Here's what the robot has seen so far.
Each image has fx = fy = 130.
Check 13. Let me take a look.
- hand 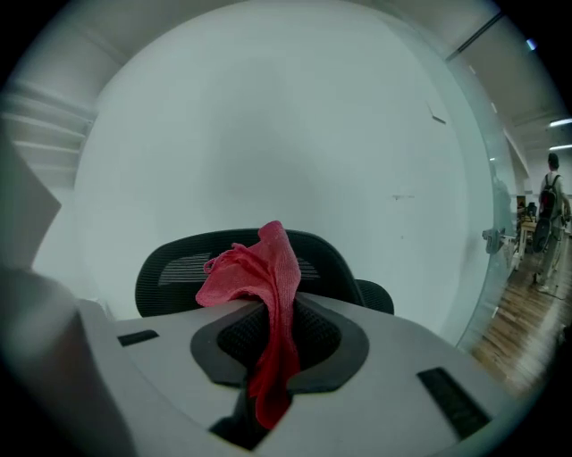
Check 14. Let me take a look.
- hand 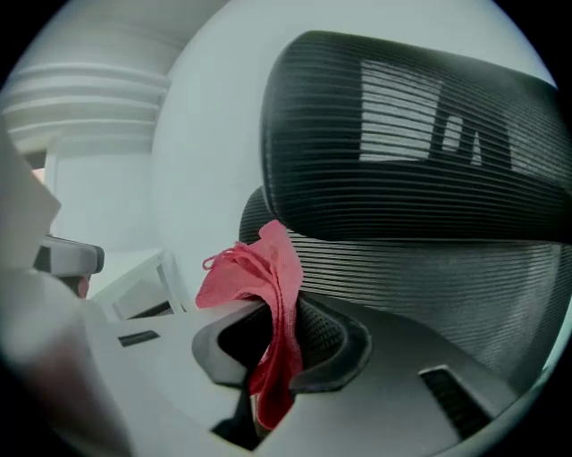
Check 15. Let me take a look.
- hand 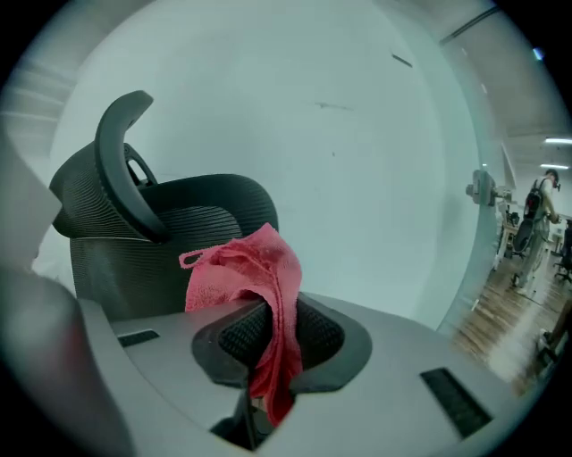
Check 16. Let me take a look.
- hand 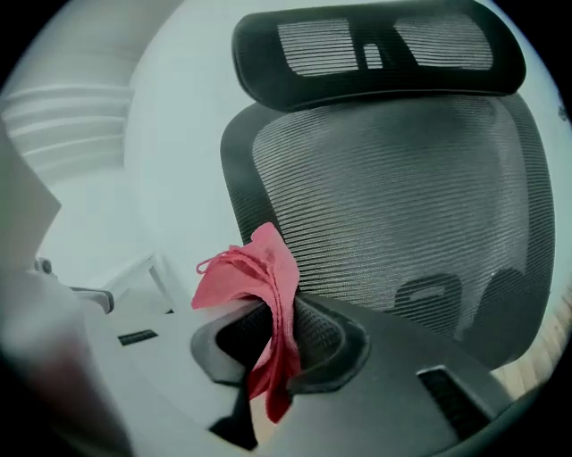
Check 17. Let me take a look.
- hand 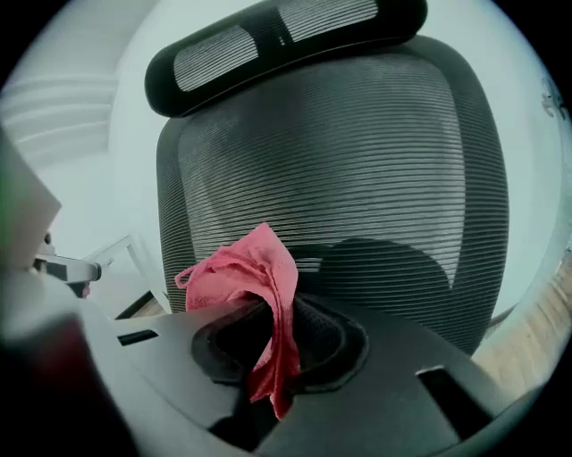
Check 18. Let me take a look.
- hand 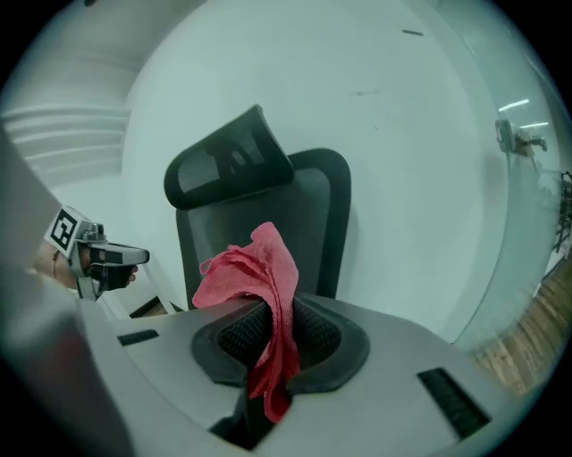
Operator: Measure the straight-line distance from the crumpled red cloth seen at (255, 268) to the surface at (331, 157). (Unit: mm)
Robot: 227
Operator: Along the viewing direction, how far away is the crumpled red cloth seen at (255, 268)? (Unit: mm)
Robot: 104
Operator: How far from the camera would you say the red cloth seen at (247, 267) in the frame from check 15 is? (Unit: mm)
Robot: 106
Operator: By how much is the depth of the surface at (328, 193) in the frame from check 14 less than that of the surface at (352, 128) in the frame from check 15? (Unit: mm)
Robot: 136
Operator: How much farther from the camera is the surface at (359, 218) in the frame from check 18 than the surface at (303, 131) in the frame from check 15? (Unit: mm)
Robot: 89
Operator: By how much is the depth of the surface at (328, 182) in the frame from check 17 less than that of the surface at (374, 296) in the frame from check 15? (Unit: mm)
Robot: 142
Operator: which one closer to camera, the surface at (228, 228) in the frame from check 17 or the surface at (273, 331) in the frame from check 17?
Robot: surface at (273, 331) in the frame from check 17
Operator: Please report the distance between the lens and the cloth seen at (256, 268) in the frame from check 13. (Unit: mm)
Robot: 108
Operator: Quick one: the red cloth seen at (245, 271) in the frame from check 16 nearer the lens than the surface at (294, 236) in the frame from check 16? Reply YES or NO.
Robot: YES
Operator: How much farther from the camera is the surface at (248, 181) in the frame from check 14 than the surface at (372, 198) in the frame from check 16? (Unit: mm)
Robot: 164
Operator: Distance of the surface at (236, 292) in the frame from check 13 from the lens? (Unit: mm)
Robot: 97
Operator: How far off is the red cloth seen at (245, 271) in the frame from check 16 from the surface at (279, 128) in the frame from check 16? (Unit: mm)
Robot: 174
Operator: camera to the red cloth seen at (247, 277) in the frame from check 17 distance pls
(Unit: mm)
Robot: 104
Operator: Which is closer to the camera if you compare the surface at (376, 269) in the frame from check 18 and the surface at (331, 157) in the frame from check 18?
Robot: surface at (331, 157) in the frame from check 18
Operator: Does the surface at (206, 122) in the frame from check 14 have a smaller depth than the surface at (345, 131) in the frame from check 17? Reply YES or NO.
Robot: NO
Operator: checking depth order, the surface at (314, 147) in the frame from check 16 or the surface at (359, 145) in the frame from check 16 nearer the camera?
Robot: surface at (359, 145) in the frame from check 16
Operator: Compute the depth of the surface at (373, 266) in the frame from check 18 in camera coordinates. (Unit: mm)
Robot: 284
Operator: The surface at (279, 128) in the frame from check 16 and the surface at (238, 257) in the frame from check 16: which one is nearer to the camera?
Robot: surface at (238, 257) in the frame from check 16
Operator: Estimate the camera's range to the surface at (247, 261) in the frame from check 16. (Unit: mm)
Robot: 106
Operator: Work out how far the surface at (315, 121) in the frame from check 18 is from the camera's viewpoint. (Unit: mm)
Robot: 286
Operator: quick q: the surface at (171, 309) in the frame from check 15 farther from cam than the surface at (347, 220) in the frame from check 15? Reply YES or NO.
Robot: NO
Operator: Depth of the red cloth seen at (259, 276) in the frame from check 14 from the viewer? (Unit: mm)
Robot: 103
